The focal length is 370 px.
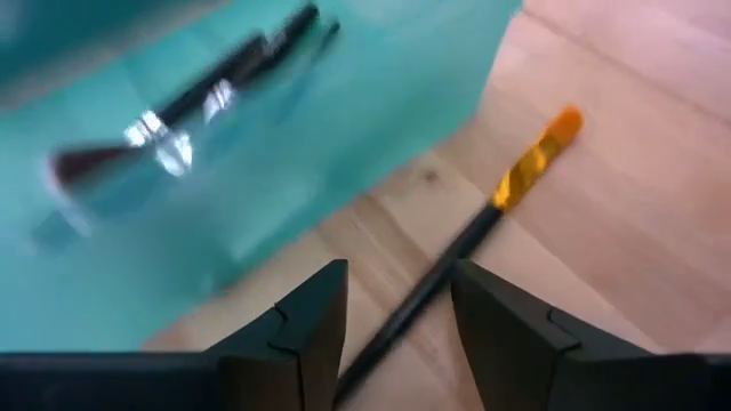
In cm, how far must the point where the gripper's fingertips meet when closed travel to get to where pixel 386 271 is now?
1.7

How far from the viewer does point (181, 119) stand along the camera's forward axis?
6.72 inches

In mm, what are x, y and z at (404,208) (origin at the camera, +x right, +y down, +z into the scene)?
(13, 0, 138)

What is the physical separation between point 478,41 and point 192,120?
0.421ft

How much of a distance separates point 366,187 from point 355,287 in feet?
0.13

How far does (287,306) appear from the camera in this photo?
0.07 m

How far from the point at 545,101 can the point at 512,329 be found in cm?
11.9

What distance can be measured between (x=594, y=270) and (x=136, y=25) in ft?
0.88

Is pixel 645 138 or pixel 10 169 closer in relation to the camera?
pixel 645 138

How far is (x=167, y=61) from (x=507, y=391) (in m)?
0.22

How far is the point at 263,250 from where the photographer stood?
13.2 centimetres

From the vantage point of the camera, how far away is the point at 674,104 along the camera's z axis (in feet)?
0.48

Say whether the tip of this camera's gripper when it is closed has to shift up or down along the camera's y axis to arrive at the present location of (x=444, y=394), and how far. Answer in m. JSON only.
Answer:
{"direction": "down", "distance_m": 0.034}

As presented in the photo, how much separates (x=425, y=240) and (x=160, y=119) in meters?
0.14

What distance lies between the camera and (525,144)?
145 mm

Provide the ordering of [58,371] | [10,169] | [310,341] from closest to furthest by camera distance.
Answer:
[58,371]
[310,341]
[10,169]

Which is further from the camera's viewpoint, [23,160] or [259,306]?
[23,160]

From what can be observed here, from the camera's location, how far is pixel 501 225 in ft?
0.42

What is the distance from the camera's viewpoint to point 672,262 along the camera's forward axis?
116 millimetres

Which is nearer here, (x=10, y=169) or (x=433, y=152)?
(x=433, y=152)

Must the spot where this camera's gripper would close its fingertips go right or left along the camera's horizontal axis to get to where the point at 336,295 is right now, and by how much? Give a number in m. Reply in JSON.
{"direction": "left", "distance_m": 0.017}

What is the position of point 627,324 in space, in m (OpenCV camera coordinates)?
(0.077, 0.034, 0.108)

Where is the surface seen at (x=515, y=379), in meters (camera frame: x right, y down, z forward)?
(0.028, 0.033, 0.071)

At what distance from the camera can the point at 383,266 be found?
0.13 meters

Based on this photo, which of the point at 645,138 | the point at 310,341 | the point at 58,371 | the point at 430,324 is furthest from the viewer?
the point at 645,138

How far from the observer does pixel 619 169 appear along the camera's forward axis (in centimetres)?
13.5

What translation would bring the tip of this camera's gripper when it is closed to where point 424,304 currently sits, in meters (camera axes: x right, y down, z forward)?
(0.008, 0.011, 0.009)
